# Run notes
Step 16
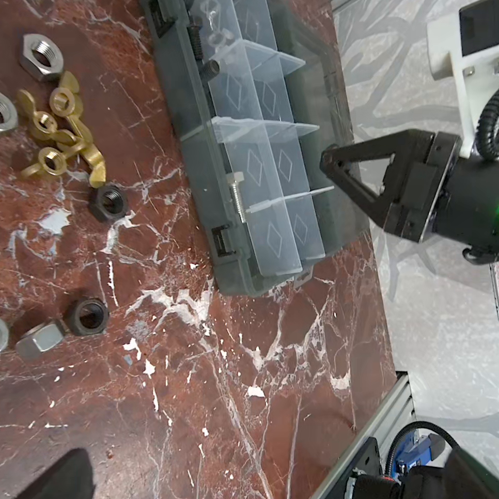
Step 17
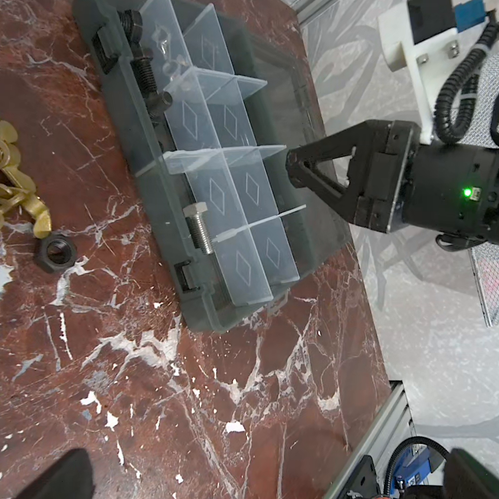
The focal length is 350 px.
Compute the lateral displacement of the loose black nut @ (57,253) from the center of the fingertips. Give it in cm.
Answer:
Left: 15.6 centimetres
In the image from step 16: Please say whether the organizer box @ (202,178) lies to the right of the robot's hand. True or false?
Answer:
False
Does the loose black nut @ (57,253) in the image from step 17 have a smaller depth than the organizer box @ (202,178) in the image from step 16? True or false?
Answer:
True
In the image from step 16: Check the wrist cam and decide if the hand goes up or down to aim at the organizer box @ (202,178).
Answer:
Up
